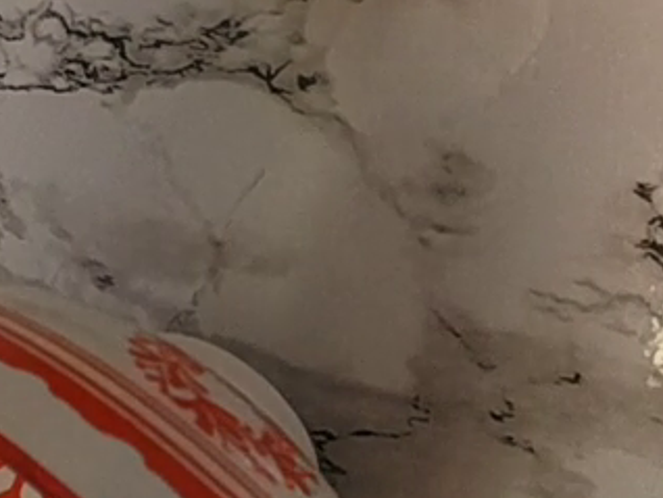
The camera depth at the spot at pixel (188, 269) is 14.1 cm.
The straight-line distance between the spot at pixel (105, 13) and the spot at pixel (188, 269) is 6.1 cm.
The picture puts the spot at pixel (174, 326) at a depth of 14.3 cm.
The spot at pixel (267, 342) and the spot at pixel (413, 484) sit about 3.9 cm from each other.
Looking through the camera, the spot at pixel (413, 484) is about 12.7 cm away.
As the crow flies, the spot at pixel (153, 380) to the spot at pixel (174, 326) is 8.1 cm.
